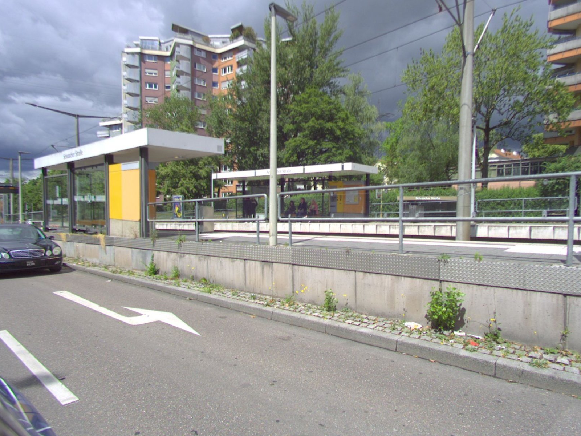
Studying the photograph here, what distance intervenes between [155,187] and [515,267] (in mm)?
8809

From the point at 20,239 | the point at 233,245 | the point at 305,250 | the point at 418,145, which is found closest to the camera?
the point at 305,250

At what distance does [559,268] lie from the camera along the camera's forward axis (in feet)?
11.2

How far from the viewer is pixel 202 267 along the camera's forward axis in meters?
7.55

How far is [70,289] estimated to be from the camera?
8111 mm

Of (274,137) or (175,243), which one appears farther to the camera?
(175,243)

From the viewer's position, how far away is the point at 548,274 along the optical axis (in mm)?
3462

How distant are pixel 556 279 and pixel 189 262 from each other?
6.60 m

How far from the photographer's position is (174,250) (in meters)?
8.36

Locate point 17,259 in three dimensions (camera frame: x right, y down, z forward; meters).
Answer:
(-7.58, 1.12, 10.29)

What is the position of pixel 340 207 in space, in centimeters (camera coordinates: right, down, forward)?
(254, -51, 1838)

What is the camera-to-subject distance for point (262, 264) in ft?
20.7

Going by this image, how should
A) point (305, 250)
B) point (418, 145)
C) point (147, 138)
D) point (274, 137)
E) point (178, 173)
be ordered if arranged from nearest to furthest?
point (305, 250) < point (274, 137) < point (147, 138) < point (418, 145) < point (178, 173)

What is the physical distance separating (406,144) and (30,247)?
119 feet

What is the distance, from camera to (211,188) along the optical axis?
4433 centimetres

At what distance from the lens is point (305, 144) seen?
39118mm

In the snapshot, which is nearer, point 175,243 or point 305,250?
point 305,250

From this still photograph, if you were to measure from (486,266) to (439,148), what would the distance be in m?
33.2

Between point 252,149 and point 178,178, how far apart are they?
1267 cm

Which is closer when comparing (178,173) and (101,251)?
(101,251)

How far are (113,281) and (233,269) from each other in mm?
4163

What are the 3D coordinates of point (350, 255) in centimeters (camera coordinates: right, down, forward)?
(84, 52, 506)

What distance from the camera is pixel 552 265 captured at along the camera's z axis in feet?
11.4
